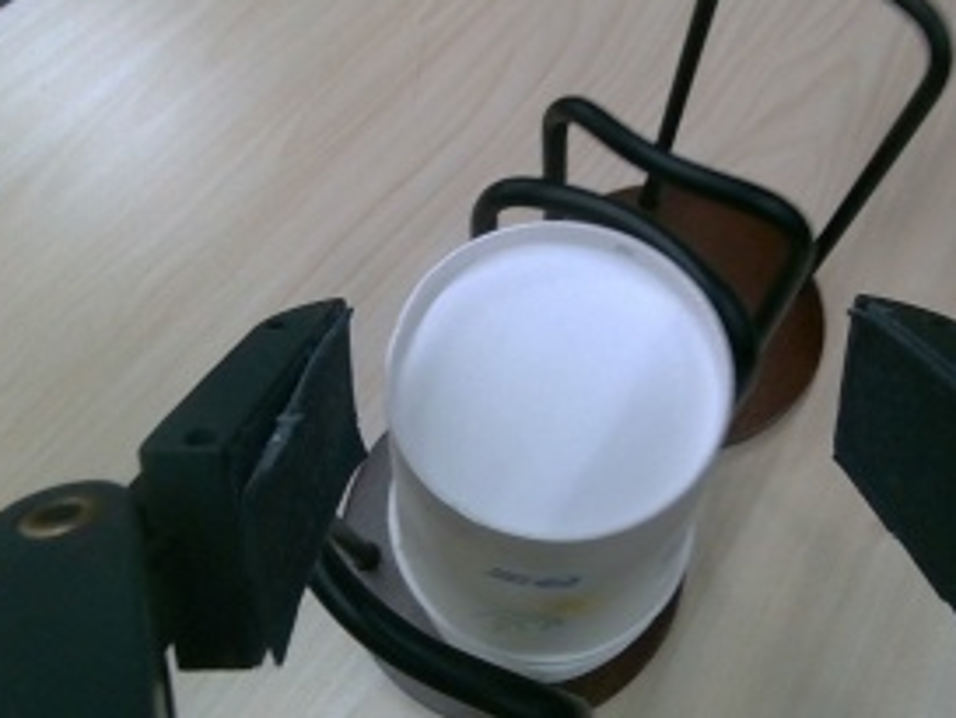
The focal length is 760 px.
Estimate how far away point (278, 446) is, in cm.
7.6
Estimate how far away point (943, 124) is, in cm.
33.7
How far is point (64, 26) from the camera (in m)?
0.360
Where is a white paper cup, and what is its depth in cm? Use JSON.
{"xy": [558, 359], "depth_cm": 13.1}
